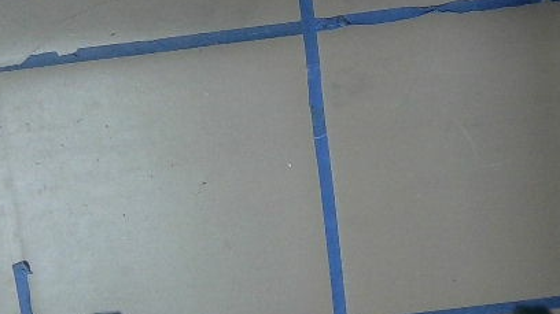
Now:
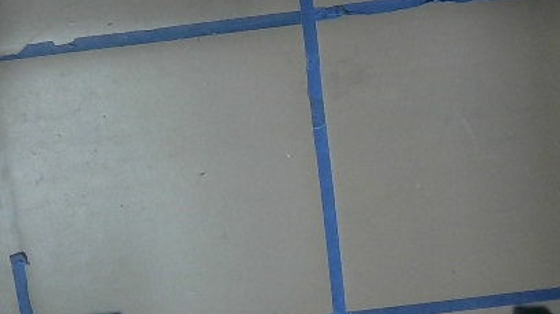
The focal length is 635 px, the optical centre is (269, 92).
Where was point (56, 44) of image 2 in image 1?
[59, 54]
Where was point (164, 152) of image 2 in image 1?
[166, 162]
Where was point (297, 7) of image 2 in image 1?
[298, 18]
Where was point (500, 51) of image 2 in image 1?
[499, 61]
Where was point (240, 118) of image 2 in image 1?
[242, 128]
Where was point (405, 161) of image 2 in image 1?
[406, 170]
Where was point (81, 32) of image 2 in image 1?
[84, 42]
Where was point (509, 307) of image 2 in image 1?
out of view
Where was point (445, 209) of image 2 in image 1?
[446, 217]
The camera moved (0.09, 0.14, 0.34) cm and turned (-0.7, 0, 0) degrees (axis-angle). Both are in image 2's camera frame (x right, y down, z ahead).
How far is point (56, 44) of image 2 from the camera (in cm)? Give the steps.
Match in image 1: (59, 54)
Lens distortion: small
With the camera's turn undone = (59, 54) rotated by (0.7, 0, 0) degrees = (59, 46)
Shift in x = 59 - 56 = 3 px, too small to triangulate
Estimated depth ≈ 47.5 cm
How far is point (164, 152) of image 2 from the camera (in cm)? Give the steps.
Match in image 1: (166, 162)
Lens distortion: small
With the camera's turn undone = (166, 162) rotated by (0.7, 0, 0) degrees = (166, 154)
Shift in x = 166 - 164 = 2 px, too small to triangulate
Estimated depth ≈ 48.6 cm
